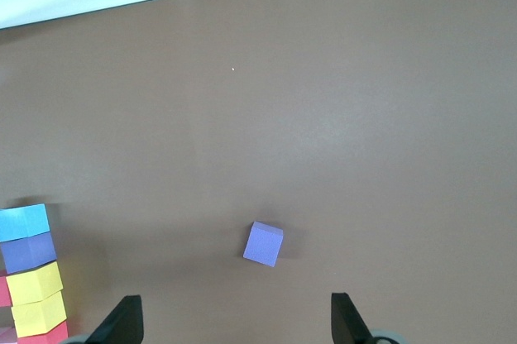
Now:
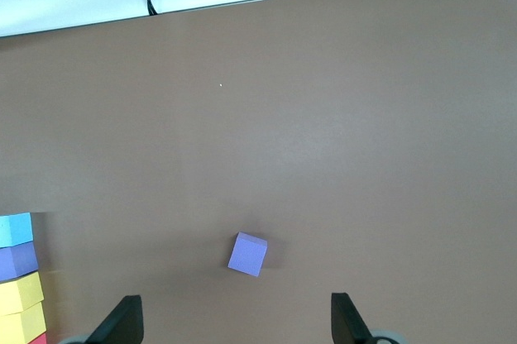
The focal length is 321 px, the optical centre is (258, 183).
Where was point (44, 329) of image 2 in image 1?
[64, 317]
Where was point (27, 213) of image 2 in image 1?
[42, 204]
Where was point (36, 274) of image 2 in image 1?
[55, 264]
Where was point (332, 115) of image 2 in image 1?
[350, 97]
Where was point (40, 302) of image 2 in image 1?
[60, 291]
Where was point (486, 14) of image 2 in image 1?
out of view
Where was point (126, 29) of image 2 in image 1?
[134, 13]
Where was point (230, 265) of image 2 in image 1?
[245, 255]
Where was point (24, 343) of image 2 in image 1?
[45, 331]
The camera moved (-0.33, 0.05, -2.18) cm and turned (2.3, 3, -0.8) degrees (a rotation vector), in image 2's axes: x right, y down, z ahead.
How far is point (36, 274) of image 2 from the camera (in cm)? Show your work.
Same point in image 1: (55, 264)
Lens distortion: small
Corrected for the turn = (55, 264) rotated by (-2.3, -3, 0.8) degrees = (27, 278)
Disparity in x = 27 - 36 = -9 px, too small to triangulate
Estimated depth ≈ 65.6 cm
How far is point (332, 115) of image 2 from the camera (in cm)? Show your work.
Same point in image 1: (350, 97)
Lens distortion: small
Corrected for the turn = (350, 97) rotated by (-2.3, -3, 0.8) degrees = (332, 113)
Disparity in y = 113 - 115 = -2 px, too small to triangulate
Estimated depth ≈ 64.8 cm
